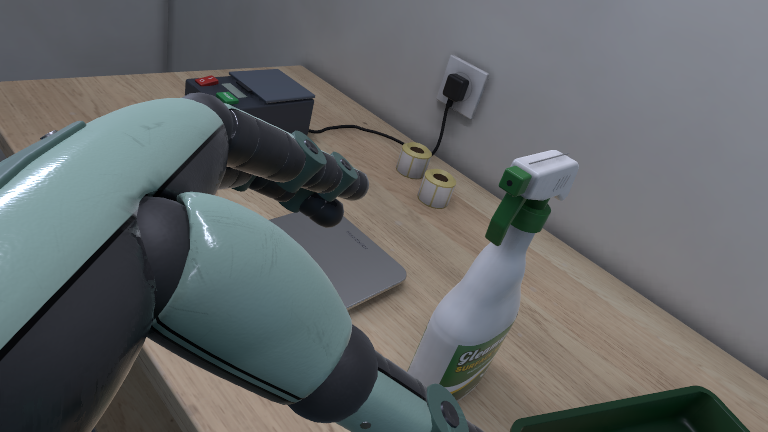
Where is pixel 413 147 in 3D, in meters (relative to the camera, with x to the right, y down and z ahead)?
(0.051, -0.117, 0.886)

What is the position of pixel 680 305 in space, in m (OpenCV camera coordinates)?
(0.424, 0.128, 0.738)

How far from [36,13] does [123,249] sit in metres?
1.626

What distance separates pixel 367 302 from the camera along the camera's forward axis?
60.4cm

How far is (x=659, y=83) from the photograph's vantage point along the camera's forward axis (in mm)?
688

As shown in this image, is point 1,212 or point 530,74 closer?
point 1,212

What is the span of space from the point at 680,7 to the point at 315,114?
2.005ft

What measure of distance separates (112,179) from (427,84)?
36.28 inches

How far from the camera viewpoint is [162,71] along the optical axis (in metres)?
1.661

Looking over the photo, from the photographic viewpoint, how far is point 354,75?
1081mm

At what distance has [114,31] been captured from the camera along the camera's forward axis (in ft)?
4.899

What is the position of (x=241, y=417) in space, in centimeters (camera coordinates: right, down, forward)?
(-12.3, 17.4, 44.7)

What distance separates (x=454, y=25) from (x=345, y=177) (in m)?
0.794

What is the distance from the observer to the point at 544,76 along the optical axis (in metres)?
0.795

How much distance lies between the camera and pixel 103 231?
0.065 m

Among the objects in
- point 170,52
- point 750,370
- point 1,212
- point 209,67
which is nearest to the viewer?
point 1,212

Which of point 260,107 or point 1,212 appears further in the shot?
point 260,107

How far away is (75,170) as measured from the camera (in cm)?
7.0

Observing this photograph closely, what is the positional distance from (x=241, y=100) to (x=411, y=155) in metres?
0.281

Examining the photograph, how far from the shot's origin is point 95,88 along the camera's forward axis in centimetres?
85.1

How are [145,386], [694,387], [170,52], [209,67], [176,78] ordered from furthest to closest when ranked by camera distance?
[170,52], [209,67], [145,386], [176,78], [694,387]

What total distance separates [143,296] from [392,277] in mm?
563

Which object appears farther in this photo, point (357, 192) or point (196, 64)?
point (196, 64)
